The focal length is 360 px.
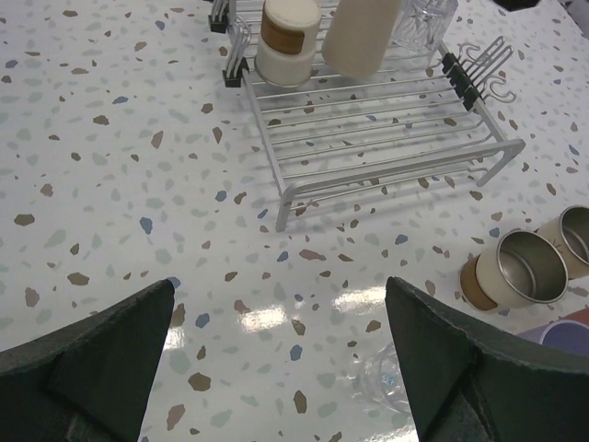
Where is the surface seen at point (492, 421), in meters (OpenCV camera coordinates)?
(0.038, 0.039, 0.070)

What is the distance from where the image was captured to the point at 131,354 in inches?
4.21

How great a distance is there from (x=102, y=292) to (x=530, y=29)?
0.849 metres

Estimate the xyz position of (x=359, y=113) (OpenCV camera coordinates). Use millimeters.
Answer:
(85, -159, 516)

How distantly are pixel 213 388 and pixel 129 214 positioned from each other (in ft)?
0.679

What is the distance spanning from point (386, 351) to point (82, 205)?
0.366 m

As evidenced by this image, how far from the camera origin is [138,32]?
51.5 cm

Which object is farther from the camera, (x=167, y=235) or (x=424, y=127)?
(x=424, y=127)

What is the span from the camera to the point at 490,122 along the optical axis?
456mm

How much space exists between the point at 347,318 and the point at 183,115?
32.6 cm

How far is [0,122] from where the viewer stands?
0.418 m

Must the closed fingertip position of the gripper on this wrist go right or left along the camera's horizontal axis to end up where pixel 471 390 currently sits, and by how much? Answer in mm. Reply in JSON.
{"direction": "right", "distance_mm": 46}

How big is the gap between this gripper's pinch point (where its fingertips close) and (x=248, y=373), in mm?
238

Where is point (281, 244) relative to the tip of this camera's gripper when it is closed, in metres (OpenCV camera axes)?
(-0.014, -0.001, 0.264)

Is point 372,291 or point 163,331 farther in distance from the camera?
point 372,291

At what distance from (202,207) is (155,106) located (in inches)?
6.40

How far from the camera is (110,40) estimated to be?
500 mm

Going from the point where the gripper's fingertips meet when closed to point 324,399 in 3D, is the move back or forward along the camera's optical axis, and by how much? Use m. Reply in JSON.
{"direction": "forward", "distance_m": 0.201}

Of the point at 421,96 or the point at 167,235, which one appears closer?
the point at 167,235

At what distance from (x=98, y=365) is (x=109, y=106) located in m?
0.451

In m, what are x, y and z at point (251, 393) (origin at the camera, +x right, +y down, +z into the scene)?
(-0.047, 0.162, 0.341)

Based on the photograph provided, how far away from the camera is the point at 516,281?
0.409 m

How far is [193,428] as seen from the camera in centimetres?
32.1

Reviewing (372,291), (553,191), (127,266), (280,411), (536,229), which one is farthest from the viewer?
(553,191)

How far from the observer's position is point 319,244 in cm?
42.0

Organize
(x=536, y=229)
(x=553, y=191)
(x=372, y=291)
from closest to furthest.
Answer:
(x=372, y=291) < (x=536, y=229) < (x=553, y=191)

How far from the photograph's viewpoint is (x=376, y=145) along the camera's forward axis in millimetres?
497
